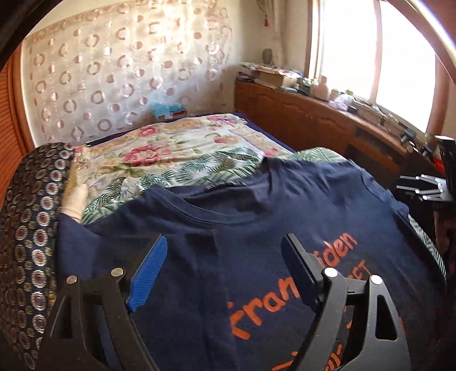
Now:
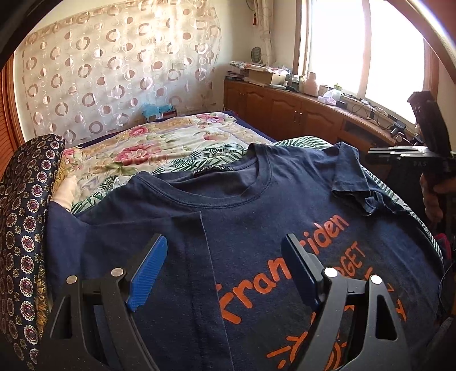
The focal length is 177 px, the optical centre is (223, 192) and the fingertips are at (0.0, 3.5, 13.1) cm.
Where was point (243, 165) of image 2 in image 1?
[256, 180]
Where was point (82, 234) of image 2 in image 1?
[94, 246]
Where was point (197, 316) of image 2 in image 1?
[208, 331]
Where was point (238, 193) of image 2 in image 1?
[250, 210]
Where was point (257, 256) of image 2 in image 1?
[268, 275]
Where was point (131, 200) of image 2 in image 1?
[144, 214]
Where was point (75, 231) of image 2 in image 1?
[86, 243]
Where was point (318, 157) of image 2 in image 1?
[330, 171]
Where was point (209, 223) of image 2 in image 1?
[222, 240]
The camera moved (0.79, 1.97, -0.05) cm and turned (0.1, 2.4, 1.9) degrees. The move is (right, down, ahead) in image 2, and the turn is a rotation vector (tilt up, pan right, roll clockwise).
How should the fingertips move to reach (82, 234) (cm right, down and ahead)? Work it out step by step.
Same point in image 1: (94, 246)
Lens distortion: too large to triangulate
Depth by eye ≈ 14.3 cm
Right of the camera ≈ -15.5 cm
Down from the camera ≈ 4.6 cm
Offset = (right, down, depth) − fingertips = (-15.5, 4.6, 14.3) − (0.0, 3.5, 13.1) = (-15.5, 1.1, 1.2) cm
Between the fingers? no
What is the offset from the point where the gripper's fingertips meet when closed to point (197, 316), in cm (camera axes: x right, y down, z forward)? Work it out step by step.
Same point in image 1: (208, 331)
Lens distortion: too large to triangulate
Depth by eye ≈ 11.1 cm
Right of the camera ≈ -2.0 cm
Down from the camera ≈ 9.6 cm
Offset = (right, down, depth) − fingertips = (-2.0, 9.6, 11.1) − (0.0, 3.5, 13.1) = (-2.0, 6.1, -2.0) cm
Between the fingers? no
